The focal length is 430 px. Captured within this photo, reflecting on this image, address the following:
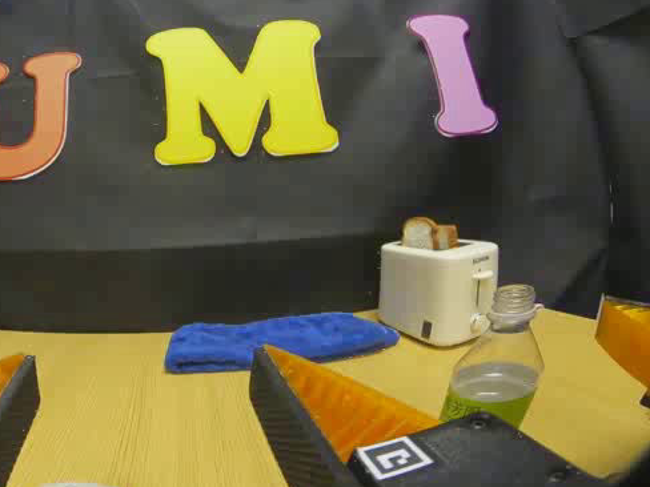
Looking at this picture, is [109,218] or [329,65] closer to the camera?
[109,218]

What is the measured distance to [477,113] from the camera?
741 millimetres

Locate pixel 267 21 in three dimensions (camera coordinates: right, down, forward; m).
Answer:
(-0.072, -0.442, 0.656)

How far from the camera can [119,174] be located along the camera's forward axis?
0.611 metres

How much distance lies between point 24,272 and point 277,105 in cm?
54.3

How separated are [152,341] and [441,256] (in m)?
0.455

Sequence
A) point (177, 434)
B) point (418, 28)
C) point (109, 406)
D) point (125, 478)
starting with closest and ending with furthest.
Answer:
point (125, 478) → point (177, 434) → point (109, 406) → point (418, 28)

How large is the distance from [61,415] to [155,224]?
0.378 metres

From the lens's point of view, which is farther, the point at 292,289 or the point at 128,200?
the point at 292,289

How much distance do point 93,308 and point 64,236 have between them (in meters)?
0.149

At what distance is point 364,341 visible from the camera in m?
0.574

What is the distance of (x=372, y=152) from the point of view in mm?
721

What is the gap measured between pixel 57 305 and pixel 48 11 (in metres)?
0.650

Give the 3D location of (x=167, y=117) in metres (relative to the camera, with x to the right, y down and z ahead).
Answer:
(-0.252, -0.236, 0.627)

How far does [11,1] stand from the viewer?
528 mm

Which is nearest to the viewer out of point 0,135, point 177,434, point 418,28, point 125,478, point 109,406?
point 125,478

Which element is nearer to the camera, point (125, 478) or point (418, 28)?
point (125, 478)

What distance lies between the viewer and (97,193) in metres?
0.601

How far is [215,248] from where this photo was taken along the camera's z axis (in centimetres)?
66.2

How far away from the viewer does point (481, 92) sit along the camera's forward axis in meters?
0.741

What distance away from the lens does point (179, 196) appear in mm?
640

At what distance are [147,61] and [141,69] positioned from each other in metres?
0.020

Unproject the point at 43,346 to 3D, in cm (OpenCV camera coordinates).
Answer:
(-41.2, 20.4, 53.3)
